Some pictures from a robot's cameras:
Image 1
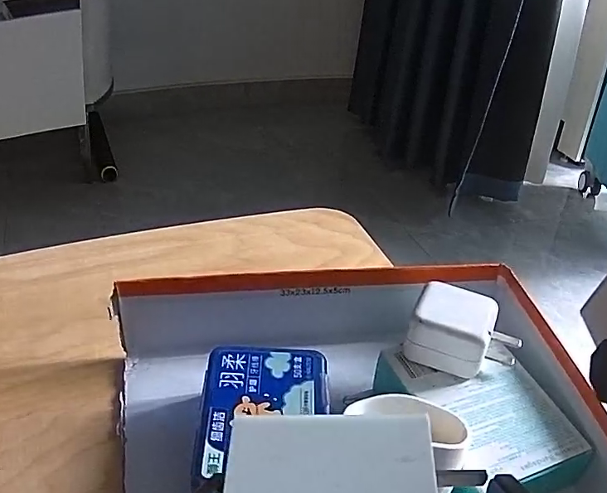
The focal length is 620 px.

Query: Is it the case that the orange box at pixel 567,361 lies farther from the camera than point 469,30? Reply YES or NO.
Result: NO
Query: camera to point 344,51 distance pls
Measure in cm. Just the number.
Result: 170.0
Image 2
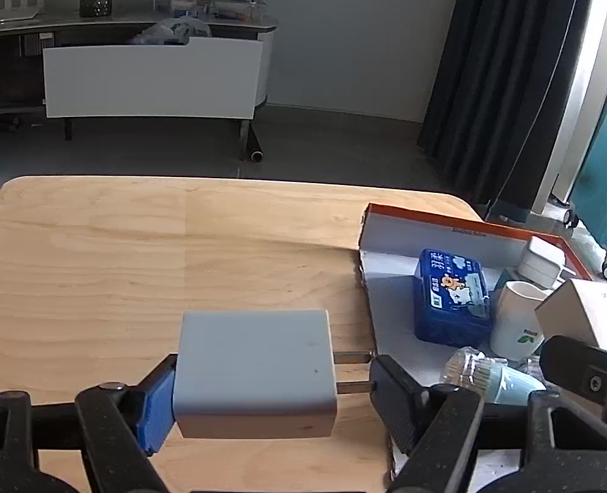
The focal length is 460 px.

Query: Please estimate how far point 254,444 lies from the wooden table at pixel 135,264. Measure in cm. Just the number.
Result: 19.3
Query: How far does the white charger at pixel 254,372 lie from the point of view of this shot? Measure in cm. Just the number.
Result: 13.0
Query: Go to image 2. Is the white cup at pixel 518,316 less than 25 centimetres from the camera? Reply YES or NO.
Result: NO
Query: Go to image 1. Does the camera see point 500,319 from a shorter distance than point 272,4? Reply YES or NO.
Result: YES
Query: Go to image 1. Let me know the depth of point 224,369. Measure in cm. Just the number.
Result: 29.0
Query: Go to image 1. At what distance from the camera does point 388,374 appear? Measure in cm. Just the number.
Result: 30.3
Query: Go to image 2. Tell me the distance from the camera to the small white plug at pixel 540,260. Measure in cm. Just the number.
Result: 38.0
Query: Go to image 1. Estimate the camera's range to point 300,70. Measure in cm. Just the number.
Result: 170.6
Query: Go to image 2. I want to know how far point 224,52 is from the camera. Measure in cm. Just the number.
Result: 111.6
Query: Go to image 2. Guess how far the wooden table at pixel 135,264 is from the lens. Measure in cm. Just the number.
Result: 37.2
